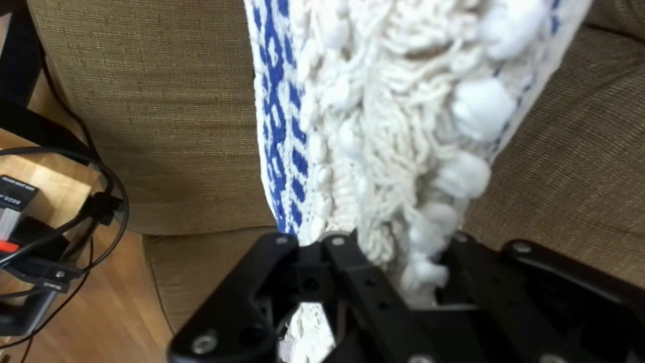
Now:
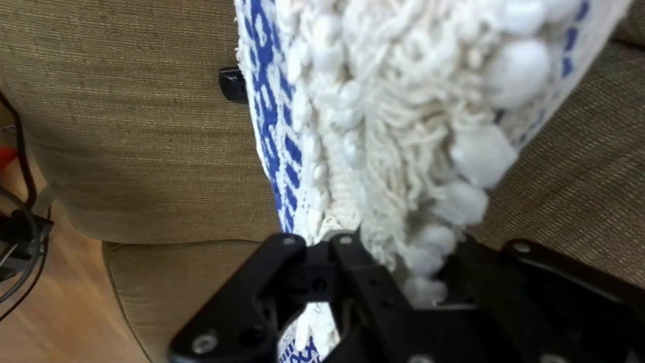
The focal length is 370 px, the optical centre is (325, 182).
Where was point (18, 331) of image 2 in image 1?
[42, 348]
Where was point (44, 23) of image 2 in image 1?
[112, 40]
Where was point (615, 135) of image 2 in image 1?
[574, 90]
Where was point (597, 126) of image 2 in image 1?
[560, 84]
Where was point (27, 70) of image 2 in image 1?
[95, 80]
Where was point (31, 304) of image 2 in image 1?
[55, 320]
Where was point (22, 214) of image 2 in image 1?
[105, 194]
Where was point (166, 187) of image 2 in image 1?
[205, 178]
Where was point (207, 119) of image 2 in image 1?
[242, 113]
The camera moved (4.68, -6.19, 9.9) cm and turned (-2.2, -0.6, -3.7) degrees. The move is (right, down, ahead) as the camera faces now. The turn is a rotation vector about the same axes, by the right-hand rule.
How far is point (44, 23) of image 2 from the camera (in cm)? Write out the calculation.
In image 1: (112, 40)
Lens distortion: small
With the camera's turn undone = (112, 40) rotated by (2.2, 0.6, 3.7) degrees = (124, 11)
Parallax in x = 124 − 44 = 80 px
Pixels from centre = 124 − 325 = -201 px
Depth = (focal length × move right − pixels from centre × move ahead) ÷ parallax = (370 × 4.68 − (-201) × 9.9) ÷ 80 = (1731.6 − (-1989.9)) ÷ 80 = 3721.5 ÷ 80 = 46.5 cm
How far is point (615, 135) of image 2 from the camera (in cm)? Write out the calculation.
In image 1: (574, 90)
Lens distortion: small
With the camera's turn undone = (574, 90) rotated by (2.2, 0.6, 3.7) degrees = (588, 91)
Parallax in y = 91 − 135 = -44 px
Pixels from centre = 91 − 182 = -91 px
Depth = (focal length × move down − pixels from centre × move ahead) ÷ parallax = (370 × (-6.19) − (-91) × 9.9) ÷ (-44) = (-2290.3 − (-900.9)) ÷ (-44) = -1389.4 ÷ (-44) = 31.6 cm
